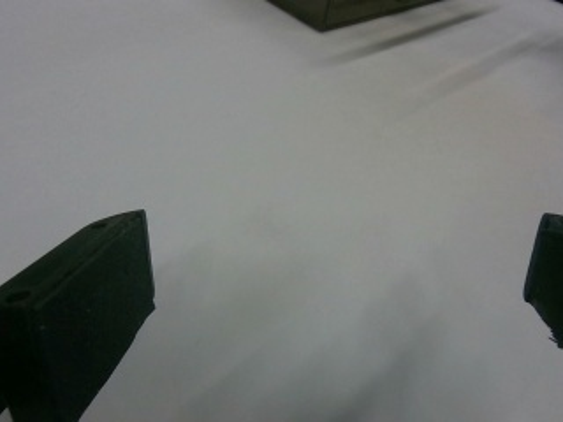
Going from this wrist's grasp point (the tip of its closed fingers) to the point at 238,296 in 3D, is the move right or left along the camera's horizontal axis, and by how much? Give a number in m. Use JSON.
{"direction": "left", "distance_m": 0.032}

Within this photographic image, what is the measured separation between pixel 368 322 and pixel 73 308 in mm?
108

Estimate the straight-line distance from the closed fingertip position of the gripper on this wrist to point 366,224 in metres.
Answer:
0.070

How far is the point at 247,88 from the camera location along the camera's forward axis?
24.5 cm

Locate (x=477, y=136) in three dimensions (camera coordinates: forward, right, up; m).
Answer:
(0.245, 0.130, 0.050)

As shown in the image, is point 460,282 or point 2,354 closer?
point 2,354

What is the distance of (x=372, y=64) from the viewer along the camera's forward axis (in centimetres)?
29.3

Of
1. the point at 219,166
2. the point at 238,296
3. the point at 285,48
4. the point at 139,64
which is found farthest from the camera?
the point at 285,48

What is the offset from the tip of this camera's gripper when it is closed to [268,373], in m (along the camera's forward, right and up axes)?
(0.015, -0.020, -0.047)

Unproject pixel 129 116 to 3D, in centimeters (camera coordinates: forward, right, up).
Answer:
(21.0, -8.2, 5.1)

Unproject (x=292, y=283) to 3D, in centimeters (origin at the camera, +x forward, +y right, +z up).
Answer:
(15.2, 0.5, -2.9)

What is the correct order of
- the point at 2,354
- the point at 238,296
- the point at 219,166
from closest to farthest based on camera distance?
the point at 2,354 → the point at 238,296 → the point at 219,166

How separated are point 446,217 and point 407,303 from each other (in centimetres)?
6.0

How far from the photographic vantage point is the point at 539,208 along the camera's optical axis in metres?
0.204

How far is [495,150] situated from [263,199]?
0.521ft

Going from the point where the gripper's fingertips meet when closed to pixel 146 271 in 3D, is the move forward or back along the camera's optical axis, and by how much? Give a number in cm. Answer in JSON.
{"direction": "back", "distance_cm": 2.5}

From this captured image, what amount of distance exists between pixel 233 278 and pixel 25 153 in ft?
0.384

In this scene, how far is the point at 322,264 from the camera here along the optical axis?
0.525ft

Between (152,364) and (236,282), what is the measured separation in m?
0.041

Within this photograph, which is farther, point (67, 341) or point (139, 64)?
point (139, 64)

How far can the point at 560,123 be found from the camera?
0.892 feet

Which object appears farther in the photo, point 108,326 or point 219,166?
point 219,166

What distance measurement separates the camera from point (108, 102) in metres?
0.216

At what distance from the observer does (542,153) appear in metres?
0.242

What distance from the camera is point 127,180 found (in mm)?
179

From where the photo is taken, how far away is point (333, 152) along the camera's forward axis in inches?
8.39
